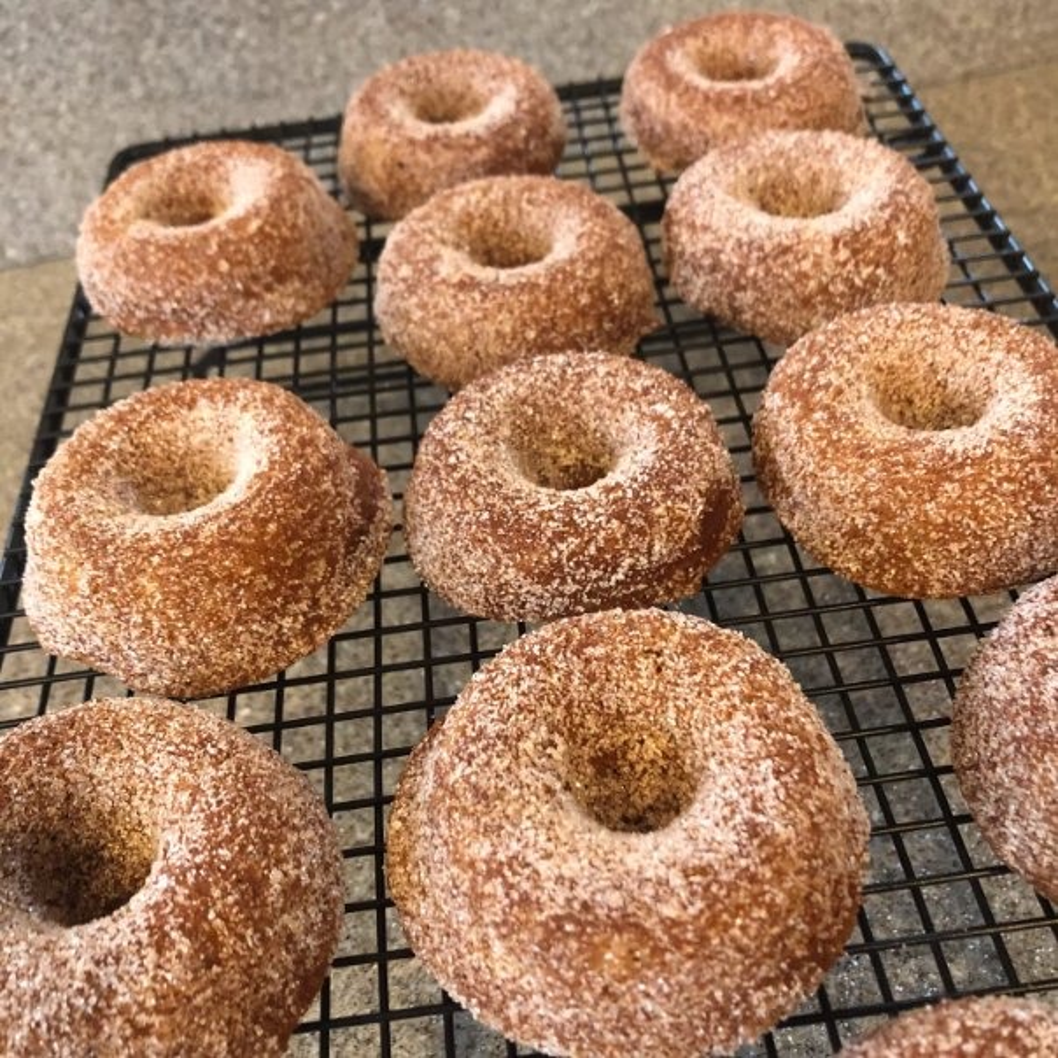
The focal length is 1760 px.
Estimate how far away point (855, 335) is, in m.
0.370
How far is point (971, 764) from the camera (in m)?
0.318
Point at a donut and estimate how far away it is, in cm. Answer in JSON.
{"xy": [629, 841], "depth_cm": 28.7}
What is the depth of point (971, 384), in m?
0.365
